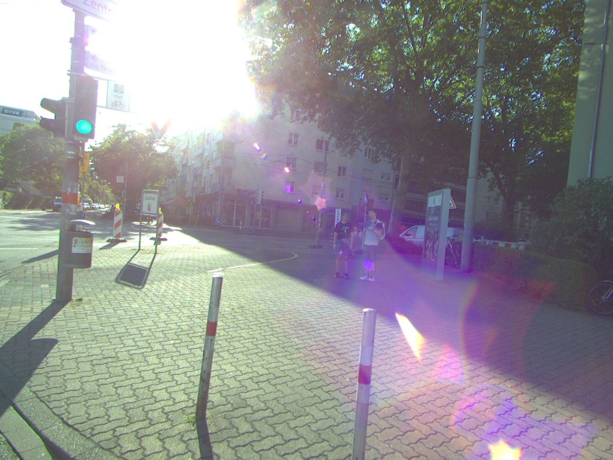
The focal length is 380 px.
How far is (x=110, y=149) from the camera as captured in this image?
126 feet

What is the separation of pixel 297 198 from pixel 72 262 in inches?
1611

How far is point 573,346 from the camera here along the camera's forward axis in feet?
16.4

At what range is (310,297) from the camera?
691 centimetres

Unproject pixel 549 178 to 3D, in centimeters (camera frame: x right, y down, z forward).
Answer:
(1208, -246, 1821)

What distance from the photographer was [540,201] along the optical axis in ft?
61.6

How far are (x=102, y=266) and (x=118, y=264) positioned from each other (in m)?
0.56

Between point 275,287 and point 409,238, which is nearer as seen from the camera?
point 275,287

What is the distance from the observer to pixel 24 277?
281 inches

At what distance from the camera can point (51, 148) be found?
68.8 meters

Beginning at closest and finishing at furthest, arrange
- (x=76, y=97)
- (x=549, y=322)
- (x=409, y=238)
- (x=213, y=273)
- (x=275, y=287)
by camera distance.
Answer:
1. (x=76, y=97)
2. (x=549, y=322)
3. (x=275, y=287)
4. (x=213, y=273)
5. (x=409, y=238)

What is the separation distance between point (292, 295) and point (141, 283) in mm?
2834

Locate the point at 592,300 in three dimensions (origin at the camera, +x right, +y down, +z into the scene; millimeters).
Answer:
(5499, 1303, 6950)

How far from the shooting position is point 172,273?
843 centimetres

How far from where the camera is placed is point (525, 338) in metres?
5.28

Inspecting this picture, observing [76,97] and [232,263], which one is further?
[232,263]

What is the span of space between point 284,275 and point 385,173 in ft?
150

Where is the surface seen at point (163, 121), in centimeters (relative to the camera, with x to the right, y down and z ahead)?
(-217, -160, 596)

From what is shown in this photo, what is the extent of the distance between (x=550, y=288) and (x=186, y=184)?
65030 mm

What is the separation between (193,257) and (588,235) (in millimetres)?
10419

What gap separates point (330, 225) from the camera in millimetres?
48358

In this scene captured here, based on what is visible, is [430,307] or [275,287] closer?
[430,307]

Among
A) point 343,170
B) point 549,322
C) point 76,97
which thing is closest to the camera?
point 76,97
